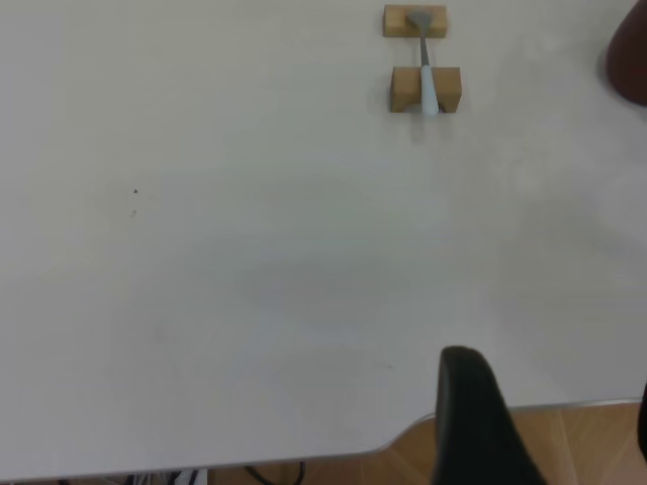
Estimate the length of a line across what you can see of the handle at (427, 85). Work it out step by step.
Actual size ≈ 4.9 cm
Edges: (425, 65), (431, 117)
Size in the image = sqrt((431 - 425)^2 + (117 - 65)^2) = 52 px
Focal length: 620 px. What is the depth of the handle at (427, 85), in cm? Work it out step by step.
Depth = focal length * actual size / size in the image = 620 * 4.9 / 52 = 58.4 cm
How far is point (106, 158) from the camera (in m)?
0.557
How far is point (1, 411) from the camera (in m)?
0.461
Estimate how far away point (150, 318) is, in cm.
49.1
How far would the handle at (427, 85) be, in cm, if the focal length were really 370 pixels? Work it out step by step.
Depth = focal length * actual size / size in the image = 370 * 4.9 / 52 = 34.9 cm
